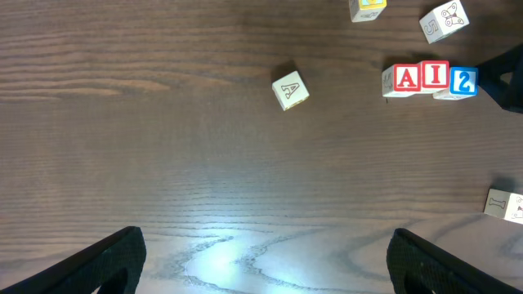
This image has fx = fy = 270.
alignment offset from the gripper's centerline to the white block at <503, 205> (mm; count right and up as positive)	262, -111
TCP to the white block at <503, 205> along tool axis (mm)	160
